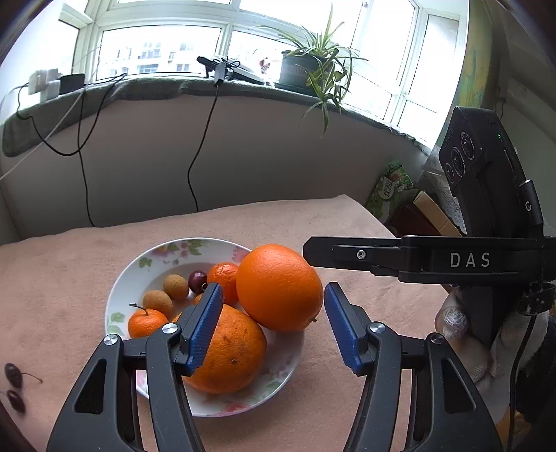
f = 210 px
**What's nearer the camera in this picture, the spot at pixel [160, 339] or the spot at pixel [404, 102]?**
The spot at pixel [160, 339]

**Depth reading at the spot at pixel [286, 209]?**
Around 0.365 meters

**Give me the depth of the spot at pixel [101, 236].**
Around 0.220 meters

